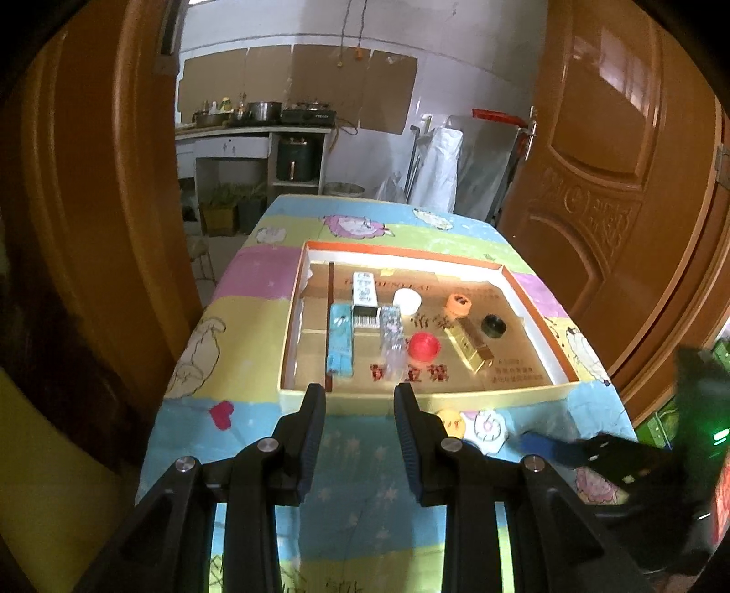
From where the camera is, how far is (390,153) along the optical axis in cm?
180.6

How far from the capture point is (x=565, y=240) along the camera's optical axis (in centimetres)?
66.8

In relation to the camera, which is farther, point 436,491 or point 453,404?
point 453,404

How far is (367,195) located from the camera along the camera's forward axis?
183.2 centimetres

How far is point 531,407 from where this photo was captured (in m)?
0.236

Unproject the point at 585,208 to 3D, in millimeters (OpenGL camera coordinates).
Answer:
(641, 316, -565)

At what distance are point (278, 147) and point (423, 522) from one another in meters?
1.801

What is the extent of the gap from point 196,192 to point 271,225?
1.496m

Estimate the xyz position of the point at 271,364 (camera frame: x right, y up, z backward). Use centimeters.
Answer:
(-8.0, -4.0, -23.7)

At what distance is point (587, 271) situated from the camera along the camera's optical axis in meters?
0.577

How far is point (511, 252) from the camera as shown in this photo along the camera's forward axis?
0.537 m

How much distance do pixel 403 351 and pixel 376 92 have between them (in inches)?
81.27

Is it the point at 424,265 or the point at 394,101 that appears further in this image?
the point at 394,101

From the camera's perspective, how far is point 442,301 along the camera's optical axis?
0.337m

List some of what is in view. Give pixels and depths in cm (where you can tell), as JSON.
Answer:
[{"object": "clear patterned pack", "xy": [393, 331]}, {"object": "gold bar", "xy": [472, 345], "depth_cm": 26.5}, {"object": "white printed pack", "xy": [364, 288], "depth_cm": 31.0}, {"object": "shallow cardboard box", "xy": [424, 396], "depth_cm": 20.0}, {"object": "teal bar", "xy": [341, 338], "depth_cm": 25.4}, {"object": "table", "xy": [256, 292], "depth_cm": 30.5}]

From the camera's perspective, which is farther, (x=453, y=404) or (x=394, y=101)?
(x=394, y=101)

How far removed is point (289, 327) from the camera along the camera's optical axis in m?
0.241

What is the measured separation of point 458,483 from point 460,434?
0.508 ft
